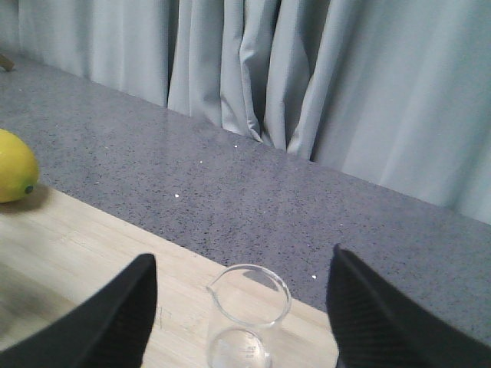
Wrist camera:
fingertips to the lemon, forward component along the approach axis only?
Answer: 21.7 cm along the approach axis.
Where's the lemon relative to the claw, left or right?
Answer: The answer is left.
